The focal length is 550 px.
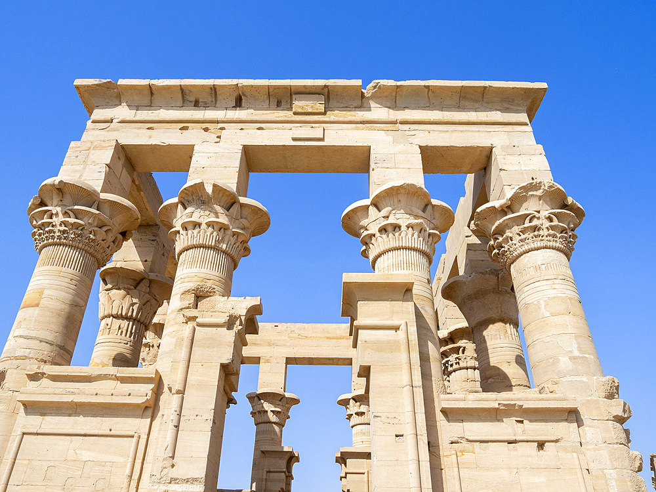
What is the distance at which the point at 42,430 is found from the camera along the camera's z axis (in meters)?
8.47

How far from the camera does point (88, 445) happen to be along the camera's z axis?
27.4ft

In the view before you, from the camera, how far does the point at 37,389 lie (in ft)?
28.6

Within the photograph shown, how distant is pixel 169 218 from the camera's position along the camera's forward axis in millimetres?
11727

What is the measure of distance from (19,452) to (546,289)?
9.07m

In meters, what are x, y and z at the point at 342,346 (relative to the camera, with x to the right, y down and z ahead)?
(0.49, 3.35, 18.52)

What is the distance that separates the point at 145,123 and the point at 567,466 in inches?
443

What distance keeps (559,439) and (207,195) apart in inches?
299

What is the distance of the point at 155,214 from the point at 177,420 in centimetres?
848

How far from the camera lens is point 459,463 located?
26.7ft

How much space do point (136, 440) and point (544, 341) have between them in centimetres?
690

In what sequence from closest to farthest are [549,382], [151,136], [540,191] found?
1. [549,382]
2. [540,191]
3. [151,136]

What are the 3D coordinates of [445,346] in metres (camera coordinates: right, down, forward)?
(3.32, 2.84, 15.70)

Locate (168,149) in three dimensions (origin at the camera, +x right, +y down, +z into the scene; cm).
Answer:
(-373, -226, 1290)

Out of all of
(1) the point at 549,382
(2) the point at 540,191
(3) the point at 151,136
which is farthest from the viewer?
(3) the point at 151,136

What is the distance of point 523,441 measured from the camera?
834 cm

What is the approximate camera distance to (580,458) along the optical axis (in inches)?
322

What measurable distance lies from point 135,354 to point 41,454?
20.1 ft

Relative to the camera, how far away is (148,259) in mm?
15055

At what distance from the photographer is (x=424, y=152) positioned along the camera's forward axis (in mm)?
12891

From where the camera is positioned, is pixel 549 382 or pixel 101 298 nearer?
pixel 549 382

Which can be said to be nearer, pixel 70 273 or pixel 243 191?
pixel 70 273
